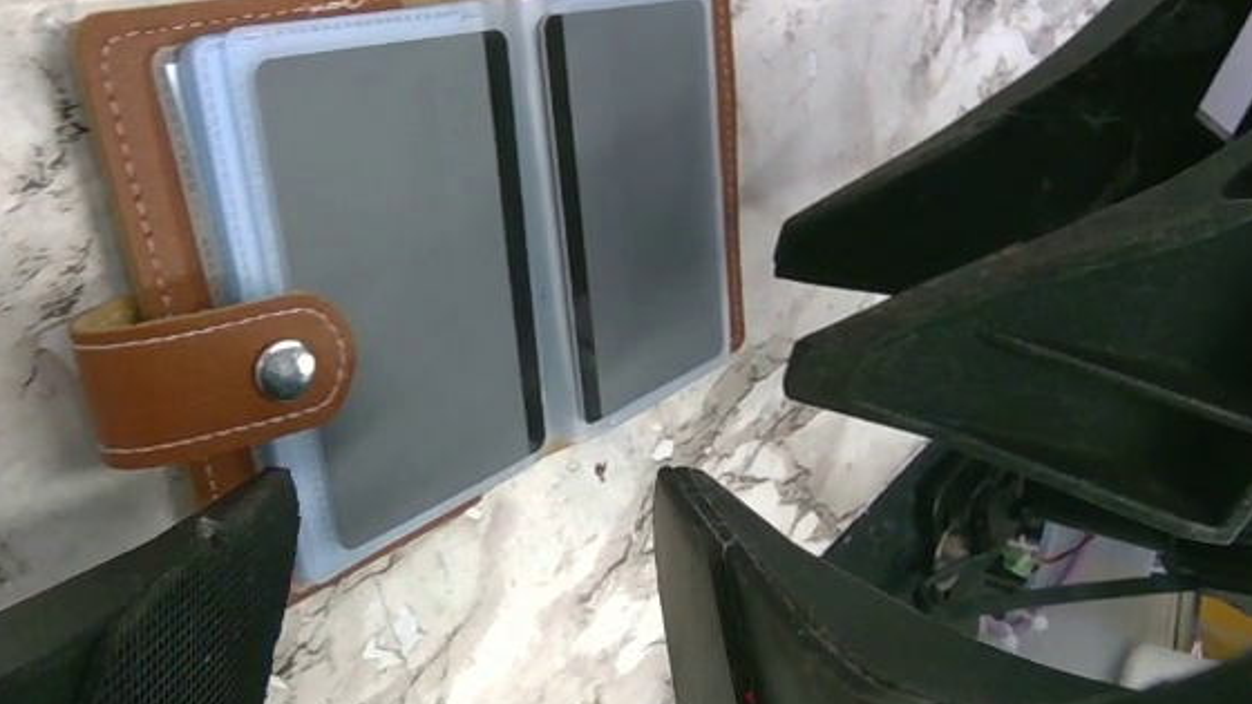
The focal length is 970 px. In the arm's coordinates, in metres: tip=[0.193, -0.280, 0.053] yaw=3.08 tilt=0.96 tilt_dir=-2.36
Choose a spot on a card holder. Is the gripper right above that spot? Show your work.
Card holder: pixel (450, 159)
Spot straight below the gripper: (354, 443)
Gap right in the picture: about 0.022 m
Gap up in the picture: about 0.049 m
Picture right, in the arm's axes = (cos(yaw), sin(yaw)) = (cos(3.08), sin(3.08)) = (-0.998, 0.062)
Picture up, in the arm's axes = (-sin(yaw), cos(yaw)) = (-0.062, -0.998)
Move = gap right * picture right + gap up * picture up = 0.022 * (-0.998, 0.062) + 0.049 * (-0.062, -0.998) = (-0.025, -0.048) m
Target = tip + move = (0.193, -0.280) + (-0.025, -0.048) = (0.168, -0.328) m
Distance to move = sqrt((-0.025)^2 + (-0.048)^2) = 0.054 m
Lined up (within 0.02 m)? 0.054 >= 0.02, so no
